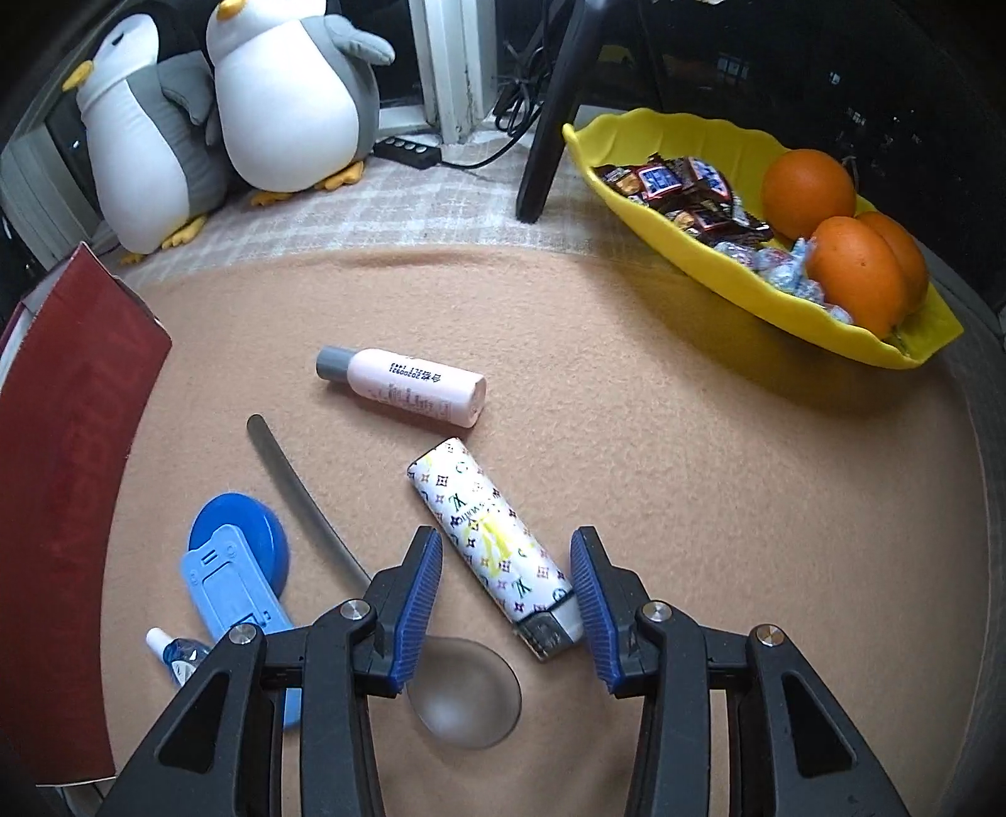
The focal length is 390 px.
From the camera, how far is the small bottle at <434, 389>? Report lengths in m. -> About 0.135 metres.
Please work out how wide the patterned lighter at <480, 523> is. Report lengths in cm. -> Looks like 2.3 centimetres.
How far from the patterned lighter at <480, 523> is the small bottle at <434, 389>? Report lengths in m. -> Roughly 0.049 metres in a straight line.
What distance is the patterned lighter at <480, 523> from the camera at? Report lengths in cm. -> 12.5 centimetres.
